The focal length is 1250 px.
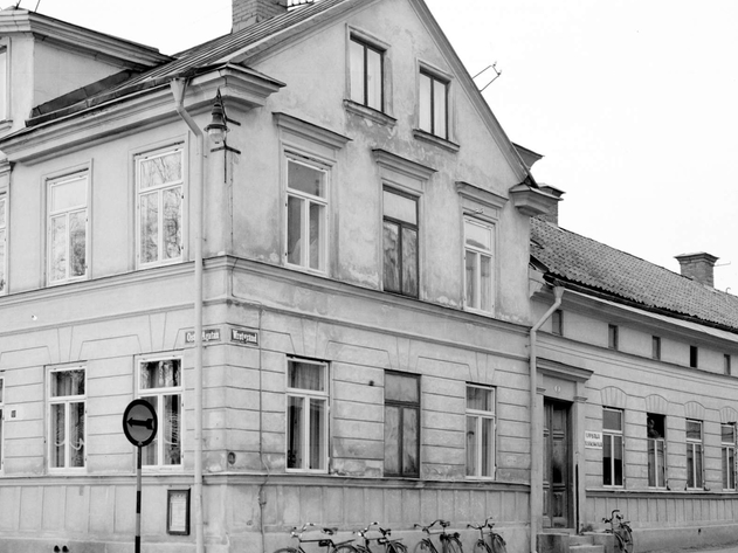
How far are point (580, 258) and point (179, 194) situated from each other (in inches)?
631

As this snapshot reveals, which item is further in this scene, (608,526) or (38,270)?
(608,526)

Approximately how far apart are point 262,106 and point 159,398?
17.3 ft

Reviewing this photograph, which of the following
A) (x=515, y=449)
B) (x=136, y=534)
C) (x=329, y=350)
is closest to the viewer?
(x=136, y=534)

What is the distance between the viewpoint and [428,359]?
24.6 m

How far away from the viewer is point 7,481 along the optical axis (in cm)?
2310

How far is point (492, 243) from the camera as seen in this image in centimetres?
2726

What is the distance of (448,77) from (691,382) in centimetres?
1406

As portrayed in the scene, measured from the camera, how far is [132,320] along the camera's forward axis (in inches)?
843

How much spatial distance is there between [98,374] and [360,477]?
16.5ft

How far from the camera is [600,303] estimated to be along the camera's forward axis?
31.0 meters

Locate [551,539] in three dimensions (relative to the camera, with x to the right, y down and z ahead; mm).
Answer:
(4036, 5819, 27434)

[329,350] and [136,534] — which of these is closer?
[136,534]

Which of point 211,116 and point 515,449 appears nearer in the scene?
point 211,116

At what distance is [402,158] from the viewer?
24.5 metres

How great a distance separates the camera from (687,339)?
117 feet

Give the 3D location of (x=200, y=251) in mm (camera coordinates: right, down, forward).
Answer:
(-2728, -395, 20220)

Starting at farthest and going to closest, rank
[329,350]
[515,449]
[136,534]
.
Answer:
[515,449], [329,350], [136,534]

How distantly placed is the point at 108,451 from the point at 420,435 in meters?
6.15

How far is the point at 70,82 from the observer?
2496 cm

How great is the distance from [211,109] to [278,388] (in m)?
4.77

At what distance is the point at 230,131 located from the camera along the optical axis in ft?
68.3

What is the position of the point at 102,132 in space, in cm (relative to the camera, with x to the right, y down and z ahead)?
(-471, -254, 2214)
